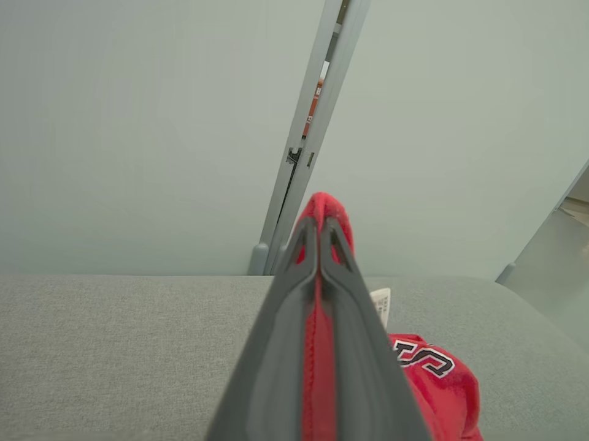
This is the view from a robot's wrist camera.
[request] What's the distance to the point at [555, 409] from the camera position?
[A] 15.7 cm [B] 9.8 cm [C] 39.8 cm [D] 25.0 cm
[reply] C
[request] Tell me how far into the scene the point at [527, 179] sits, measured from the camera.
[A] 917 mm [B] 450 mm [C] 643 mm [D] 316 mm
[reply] A
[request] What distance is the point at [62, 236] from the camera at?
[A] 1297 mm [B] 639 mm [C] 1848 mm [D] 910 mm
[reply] B
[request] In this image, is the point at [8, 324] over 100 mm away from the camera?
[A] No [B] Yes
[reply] B
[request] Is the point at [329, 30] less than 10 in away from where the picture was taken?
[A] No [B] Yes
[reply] A
